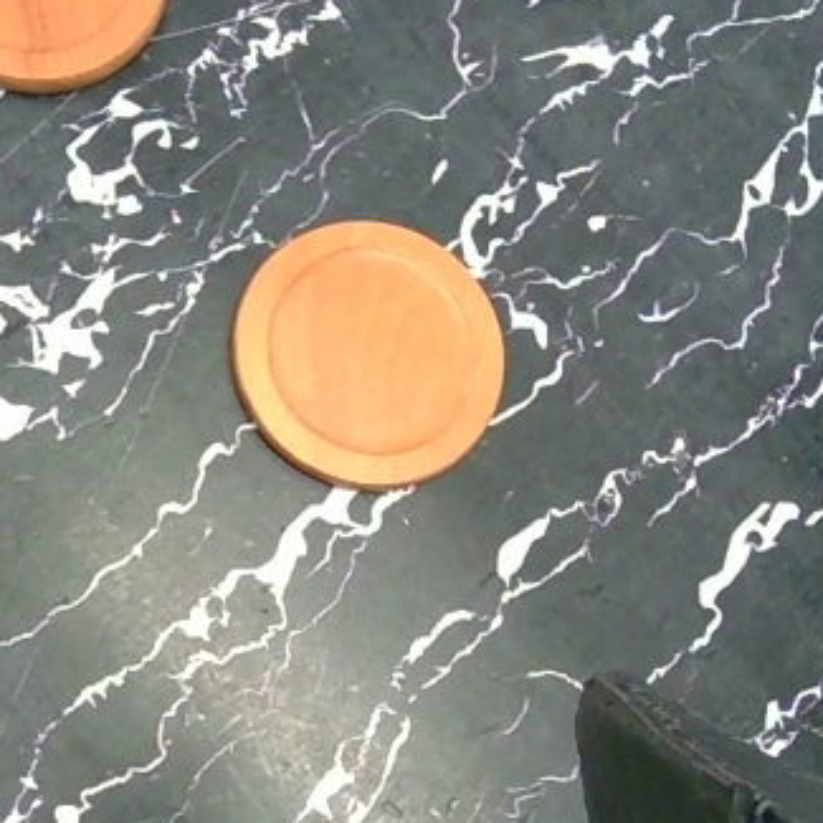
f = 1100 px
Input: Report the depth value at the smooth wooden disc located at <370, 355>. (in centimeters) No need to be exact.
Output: 36
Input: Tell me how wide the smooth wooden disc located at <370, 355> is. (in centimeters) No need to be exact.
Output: 9
